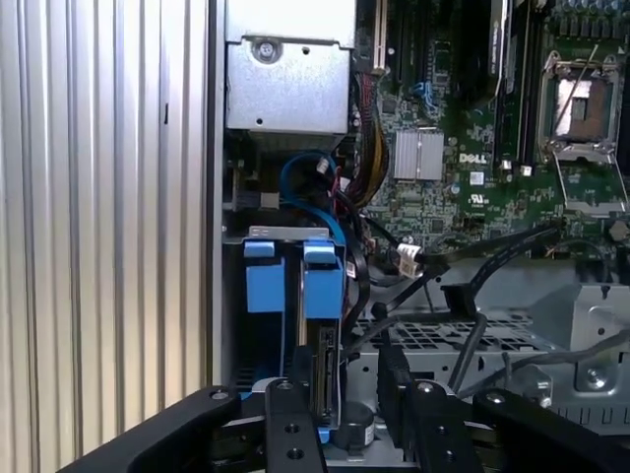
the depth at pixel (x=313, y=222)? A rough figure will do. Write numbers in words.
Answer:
twenty-seven centimetres
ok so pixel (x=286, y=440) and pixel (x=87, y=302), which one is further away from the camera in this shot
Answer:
pixel (x=87, y=302)
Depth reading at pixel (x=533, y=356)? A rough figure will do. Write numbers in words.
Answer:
twenty-six centimetres
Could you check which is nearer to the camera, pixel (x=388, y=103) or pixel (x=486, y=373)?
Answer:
pixel (x=486, y=373)
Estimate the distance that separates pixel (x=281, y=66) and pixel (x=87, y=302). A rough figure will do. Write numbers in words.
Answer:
twenty-nine centimetres
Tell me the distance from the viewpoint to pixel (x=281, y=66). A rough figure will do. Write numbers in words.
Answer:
twenty centimetres
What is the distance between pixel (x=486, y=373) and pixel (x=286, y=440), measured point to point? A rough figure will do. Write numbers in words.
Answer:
twenty-five centimetres
